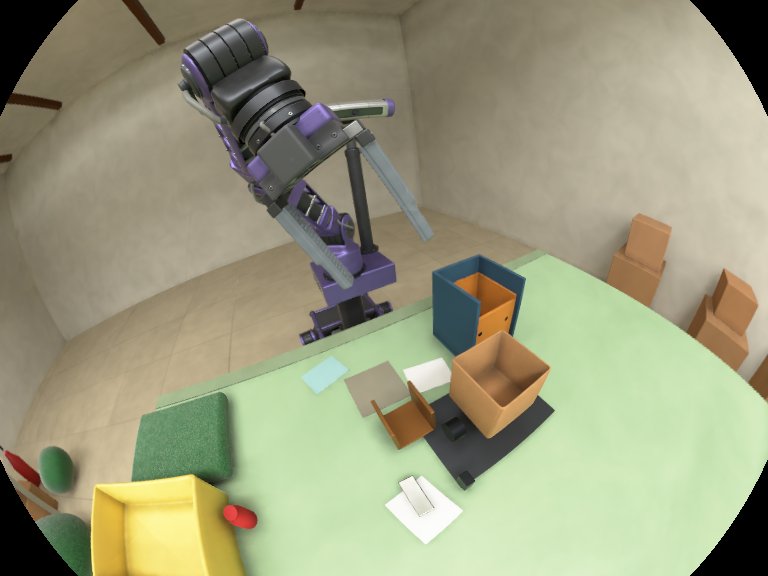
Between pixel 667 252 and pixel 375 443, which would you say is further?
pixel 667 252

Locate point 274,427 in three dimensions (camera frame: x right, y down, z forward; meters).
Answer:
(-0.285, 0.363, 0.548)

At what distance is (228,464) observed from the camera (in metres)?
0.42

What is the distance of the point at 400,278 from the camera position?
2.68m

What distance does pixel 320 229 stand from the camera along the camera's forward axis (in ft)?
2.25

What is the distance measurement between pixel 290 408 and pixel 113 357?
369.2 cm

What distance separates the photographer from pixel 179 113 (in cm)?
234.8

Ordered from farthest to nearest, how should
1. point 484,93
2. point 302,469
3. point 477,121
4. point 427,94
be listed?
1. point 427,94
2. point 477,121
3. point 484,93
4. point 302,469

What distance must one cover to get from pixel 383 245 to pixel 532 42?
11.151 ft

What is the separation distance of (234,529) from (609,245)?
3301 millimetres

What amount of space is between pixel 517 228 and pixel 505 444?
3296 mm

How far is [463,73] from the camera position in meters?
2.63

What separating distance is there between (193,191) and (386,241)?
10.726ft

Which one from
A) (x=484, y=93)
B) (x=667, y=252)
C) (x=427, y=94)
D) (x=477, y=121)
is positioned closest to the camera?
(x=667, y=252)

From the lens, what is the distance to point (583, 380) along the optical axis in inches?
20.47

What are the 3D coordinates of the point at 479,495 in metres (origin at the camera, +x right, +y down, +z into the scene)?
(0.190, 0.412, 0.359)

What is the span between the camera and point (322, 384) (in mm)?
663

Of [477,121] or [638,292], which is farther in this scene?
[477,121]

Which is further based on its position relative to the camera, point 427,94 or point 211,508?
point 427,94

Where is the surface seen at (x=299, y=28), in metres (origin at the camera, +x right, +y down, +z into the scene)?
(-1.410, -4.331, 2.453)

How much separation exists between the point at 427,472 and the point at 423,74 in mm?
5071

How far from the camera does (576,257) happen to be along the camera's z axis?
7.763 ft

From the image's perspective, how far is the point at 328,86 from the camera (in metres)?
3.24
